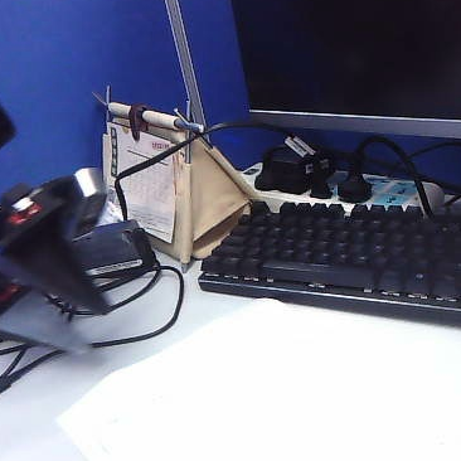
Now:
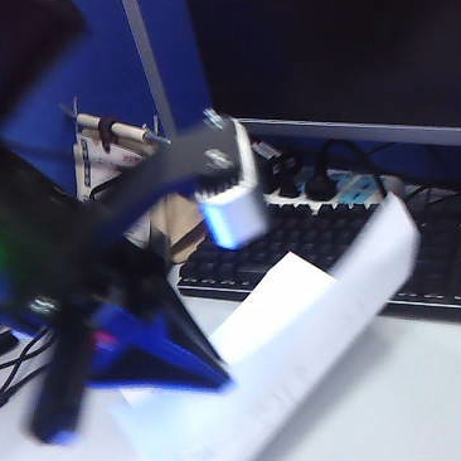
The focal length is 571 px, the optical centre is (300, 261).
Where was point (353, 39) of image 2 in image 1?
[402, 25]
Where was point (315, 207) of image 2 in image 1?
[348, 208]
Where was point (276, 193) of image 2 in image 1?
[307, 193]
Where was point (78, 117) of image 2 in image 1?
[110, 106]
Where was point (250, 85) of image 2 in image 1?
[288, 74]
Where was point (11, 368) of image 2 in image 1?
[17, 353]
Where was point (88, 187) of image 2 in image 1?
[114, 176]
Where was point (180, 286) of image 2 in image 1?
[201, 280]
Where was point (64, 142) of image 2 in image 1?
[95, 132]
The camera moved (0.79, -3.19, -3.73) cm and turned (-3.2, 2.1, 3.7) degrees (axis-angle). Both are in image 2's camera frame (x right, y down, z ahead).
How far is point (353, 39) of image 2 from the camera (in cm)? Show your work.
Match in image 1: (402, 25)
Lens distortion: small
With the camera's turn undone = (402, 25) rotated by (3.2, -2.1, -3.7) degrees = (366, -17)
Shift in y = -17 - 39 = -56 px
Pixels from centre = -17 - 261 = -278 px
Depth = (focal length · move down - pixels from centre · move ahead) / shift = (571 · (-3.19) - (-278) · (-3.73)) / (-56) = (-1821.49 - 1036.94) / (-56) = -2858.43 / (-56) = 51.0 cm
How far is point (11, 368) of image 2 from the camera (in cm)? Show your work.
Match in image 1: (17, 353)
Lens distortion: small
With the camera's turn undone = (17, 353) rotated by (3.2, -2.1, -3.7) degrees = (-1, 341)
Shift in y = 341 - 368 = -27 px
Pixels from centre = 341 - 261 = 80 px
Depth = (focal length · move down - pixels from centre · move ahead) / shift = (571 · (-3.19) - 80 · (-3.73)) / (-27) = (-1821.49 - (-298.4)) / (-27) = -1523.09 / (-27) = 56.4 cm
